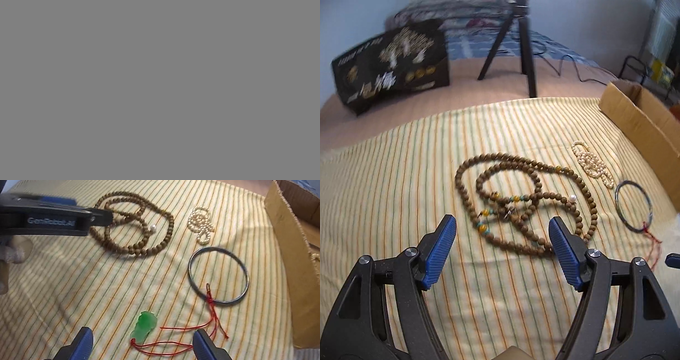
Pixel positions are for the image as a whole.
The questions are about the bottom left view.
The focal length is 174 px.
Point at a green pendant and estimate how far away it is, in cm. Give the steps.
Pixel: (144, 324)
Edge pixels: (136, 343), (151, 312)
Size in pixels = √((151 - 136)² + (343 - 312)²) = 34 px
Real size ≈ 3.0 cm
Distance from the camera = focal length · real size / size in pixels = 174 · 3.0 / 34 = 15.4 cm
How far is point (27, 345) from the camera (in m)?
0.15
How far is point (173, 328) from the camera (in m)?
0.14
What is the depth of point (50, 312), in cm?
16.3
